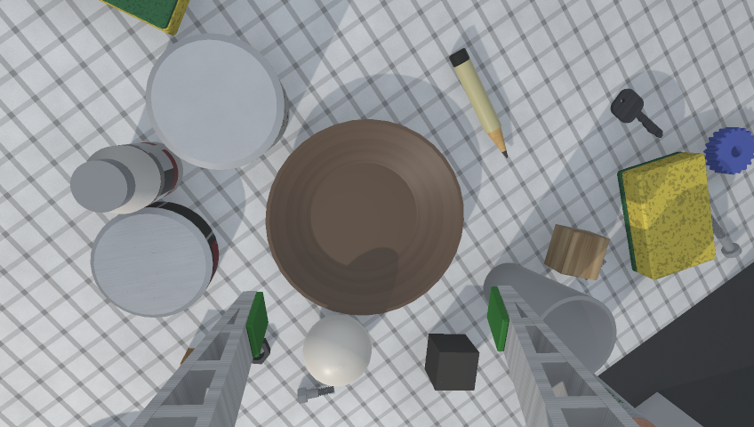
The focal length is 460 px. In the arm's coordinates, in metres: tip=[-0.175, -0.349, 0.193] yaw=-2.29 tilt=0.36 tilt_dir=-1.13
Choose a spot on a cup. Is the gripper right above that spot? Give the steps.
Cup: at (566, 320)
Where the gripper would land: (332, 195)
Error right in the picture ≈ 0.182 m
Error up in the picture ≈ -0.101 m
Picture right, in the arm's axes = (cos(yaw), sin(yaw)) = (cos(-2.29), sin(-2.29)) = (-0.659, -0.752)
Picture up, in the arm's axes = (-sin(yaw), cos(yaw)) = (0.752, -0.659)
Move = error right · picture right + error up · picture up = 0.182 · (-0.659, -0.752) + (-0.101) · (0.752, -0.659) = (-0.196, -0.070) m
Target = tip + move = (-0.175, -0.349) + (-0.196, -0.070) = (-0.371, -0.419) m
Distance to move = √((-0.196)² + (-0.070)²) = 0.208 m
Lined up (within 0.02 m)? 0.208 ≥ 0.02, so no
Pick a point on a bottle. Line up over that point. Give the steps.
Bottle: at (126, 177)
Where the gripper would land: (332, 195)
Error right in the picture ≈ -0.123 m
Error up in the picture ≈ 0.030 m
Picture right, in the arm's axes = (cos(yaw), sin(yaw)) = (cos(-2.29), sin(-2.29)) = (-0.659, -0.752)
Picture up, in the arm's axes = (-sin(yaw), cos(yaw)) = (0.752, -0.659)
Move = error right · picture right + error up · picture up = -0.123 · (-0.659, -0.752) + 0.030 · (0.752, -0.659) = (0.104, 0.073) m
Target = tip + move = (-0.175, -0.349) + (0.104, 0.073) = (-0.071, -0.276) m
Distance to move = √(0.104² + 0.073²) = 0.127 m
Already lined up (within 0.02 m)? 0.127 ≥ 0.02, so no
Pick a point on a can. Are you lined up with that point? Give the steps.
Can: at (216, 101)
Where the gripper would land: (332, 195)
Error right in the picture ≈ -0.068 m
Error up in the picture ≈ 0.071 m
Picture right, in the arm's axes = (cos(yaw), sin(yaw)) = (cos(-2.29), sin(-2.29)) = (-0.659, -0.752)
Picture up, in the arm's axes = (-sin(yaw), cos(yaw)) = (0.752, -0.659)
Move = error right · picture right + error up · picture up = -0.068 · (-0.659, -0.752) + 0.071 · (0.752, -0.659) = (0.098, 0.004) m
Target = tip + move = (-0.175, -0.349) + (0.098, 0.004) = (-0.077, -0.345) m
Distance to move = √(0.098² + 0.004²) = 0.098 m
Lined up (within 0.02 m)? 0.098 ≥ 0.02, so no
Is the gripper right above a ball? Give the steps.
Ball: at (337, 350)
Where the gripper would land: (332, 195)
Error right in the picture ≈ -0.003 m
Error up in the picture ≈ -0.113 m
Picture right, in the arm's axes = (cos(yaw), sin(yaw)) = (cos(-2.29), sin(-2.29)) = (-0.659, -0.752)
Picture up, in the arm's axes = (-sin(yaw), cos(yaw)) = (0.752, -0.659)
Move = error right · picture right + error up · picture up = -0.003 · (-0.659, -0.752) + (-0.113) · (0.752, -0.659) = (-0.083, 0.077) m
Target = tip + move = (-0.175, -0.349) + (-0.083, 0.077) = (-0.258, -0.272) m
Distance to move = √((-0.083)² + 0.077²) = 0.113 m
Lined up (within 0.02 m)? 0.113 ≥ 0.02, so no
